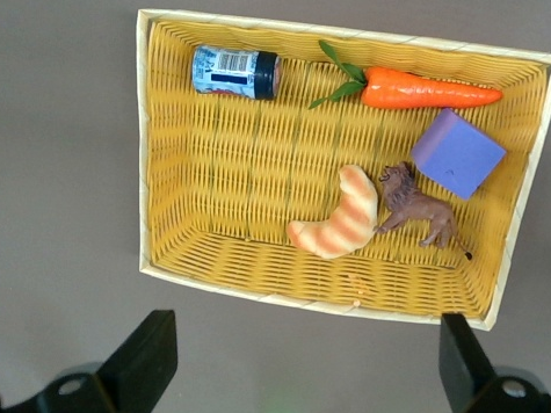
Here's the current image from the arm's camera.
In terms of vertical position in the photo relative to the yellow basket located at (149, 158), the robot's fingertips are further down.
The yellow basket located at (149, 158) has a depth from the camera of 446 millimeters.
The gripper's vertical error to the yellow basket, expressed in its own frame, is 28 millimeters up.
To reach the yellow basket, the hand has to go left.
